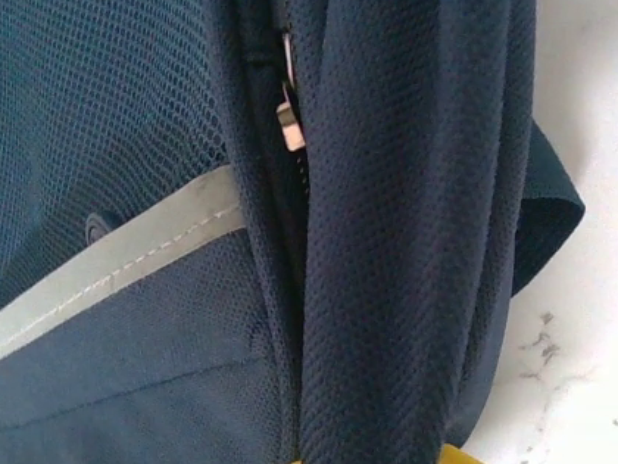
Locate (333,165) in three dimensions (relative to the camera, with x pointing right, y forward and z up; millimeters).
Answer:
(3, 73, 8)

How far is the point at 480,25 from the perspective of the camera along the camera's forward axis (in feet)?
0.224

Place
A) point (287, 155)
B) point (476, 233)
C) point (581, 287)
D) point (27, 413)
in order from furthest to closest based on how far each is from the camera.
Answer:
point (27, 413)
point (581, 287)
point (287, 155)
point (476, 233)

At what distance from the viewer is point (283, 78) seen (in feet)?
0.351

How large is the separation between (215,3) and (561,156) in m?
0.093

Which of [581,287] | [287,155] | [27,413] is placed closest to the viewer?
[287,155]

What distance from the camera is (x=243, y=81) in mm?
105

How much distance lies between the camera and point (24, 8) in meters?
0.159

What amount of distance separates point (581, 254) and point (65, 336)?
0.147m

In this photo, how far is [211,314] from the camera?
0.127 metres

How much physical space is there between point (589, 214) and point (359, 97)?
0.098 m

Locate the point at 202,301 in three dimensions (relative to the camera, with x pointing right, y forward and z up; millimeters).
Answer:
(-23, 129, -15)

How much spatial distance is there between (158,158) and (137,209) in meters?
0.015

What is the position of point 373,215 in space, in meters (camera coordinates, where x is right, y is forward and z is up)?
(0.008, 0.071, 0.002)

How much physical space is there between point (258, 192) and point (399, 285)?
0.145 feet

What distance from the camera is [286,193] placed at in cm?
10.8

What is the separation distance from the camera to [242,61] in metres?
0.105

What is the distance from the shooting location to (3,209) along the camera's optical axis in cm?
18.4

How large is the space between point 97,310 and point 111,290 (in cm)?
1.0

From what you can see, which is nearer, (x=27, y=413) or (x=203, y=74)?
(x=203, y=74)

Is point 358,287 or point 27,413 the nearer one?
point 358,287

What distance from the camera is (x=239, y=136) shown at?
10.6 cm

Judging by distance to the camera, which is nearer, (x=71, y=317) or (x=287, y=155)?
(x=287, y=155)
